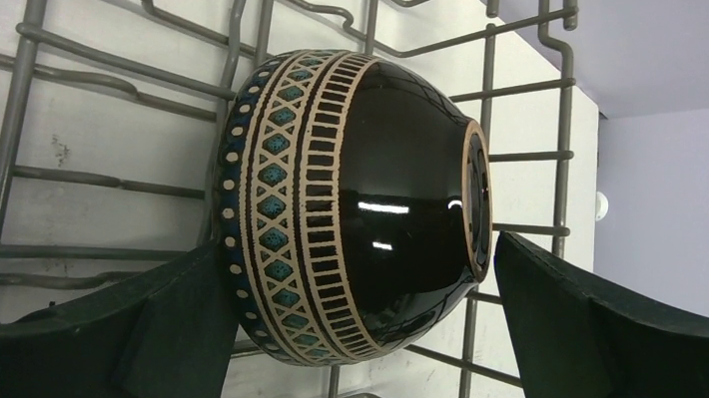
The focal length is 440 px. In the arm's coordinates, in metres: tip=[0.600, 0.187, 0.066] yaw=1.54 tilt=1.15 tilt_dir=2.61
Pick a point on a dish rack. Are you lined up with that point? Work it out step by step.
Dish rack: pixel (3, 169)
Where the gripper would land if lowered vertically: (372, 233)
Error right in the image ~ -0.094 m
Error up in the image ~ 0.019 m
Image right, in the arm's axes = (cos(yaw), sin(yaw)) = (cos(1.54), sin(1.54)) = (0.031, 1.000)
Image up, in the arm's axes = (-sin(yaw), cos(yaw)) = (-1.000, 0.031)
Move = error right * image right + error up * image up = -0.094 * (0.031, 1.000) + 0.019 * (-1.000, 0.031) = (-0.022, -0.093) m
New position = tip + move = (0.600, 0.187) + (-0.022, -0.093) = (0.578, 0.094) m
Length of the move = sqrt((-0.022)**2 + (-0.093)**2) = 0.096 m
Lined up (within 0.02 m)? 0.096 >= 0.02, so no
